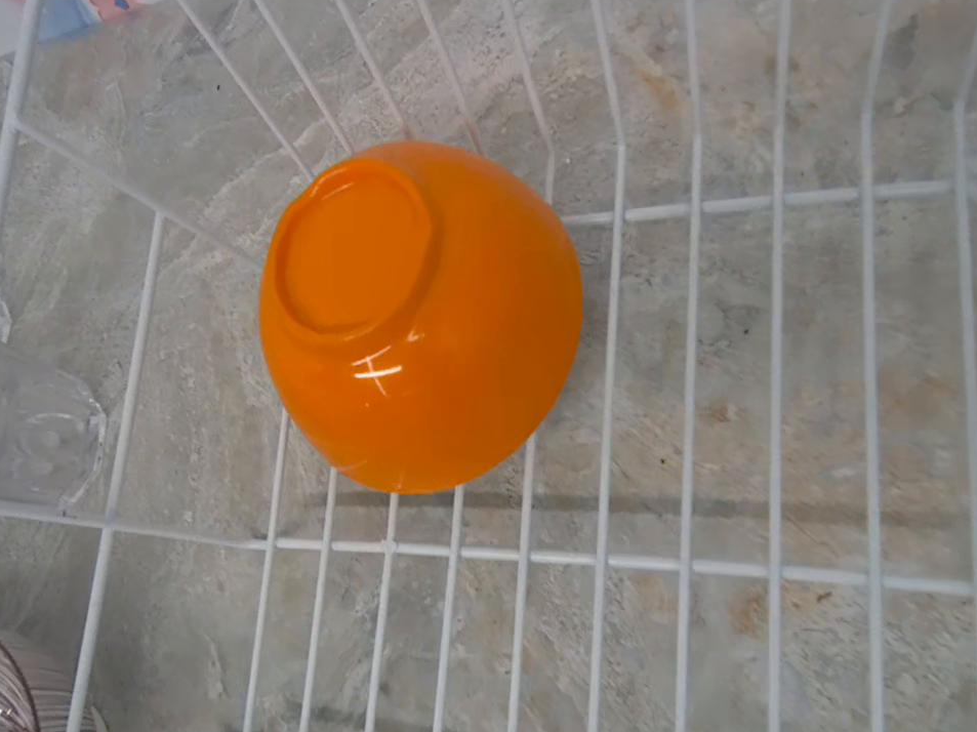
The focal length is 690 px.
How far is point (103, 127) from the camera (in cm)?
38.1
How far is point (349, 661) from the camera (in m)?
0.269
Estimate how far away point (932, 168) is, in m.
0.228
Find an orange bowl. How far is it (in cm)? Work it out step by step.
Position in the image: (418, 302)
Opposite edges: (300, 195), (534, 429)
Span in pixels = sqrt((534 - 300)**2 + (429 - 195)**2) = 331 px
Actual span ~ 10.0 cm
Distance from the camera = focal length * actual span / span in pixels = 690 * 10.0 / 331 = 20.8 cm
